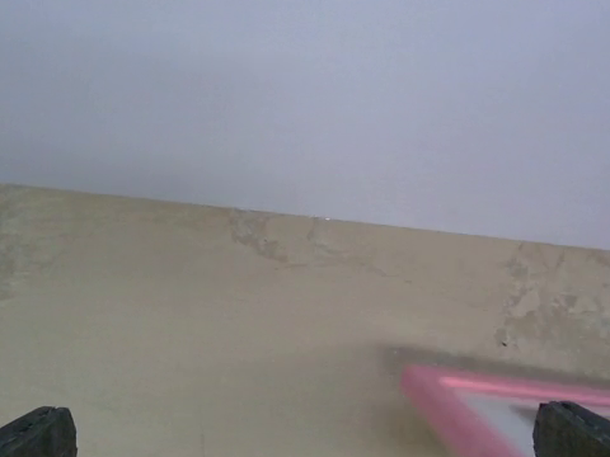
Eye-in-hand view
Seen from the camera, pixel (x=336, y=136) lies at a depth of 43.5 cm.
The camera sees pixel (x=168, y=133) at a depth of 41.7 cm.
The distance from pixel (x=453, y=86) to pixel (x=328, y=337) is 22.9 cm.
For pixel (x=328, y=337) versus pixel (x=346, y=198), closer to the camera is pixel (x=328, y=337).
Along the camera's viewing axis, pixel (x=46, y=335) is 35.8 cm out.
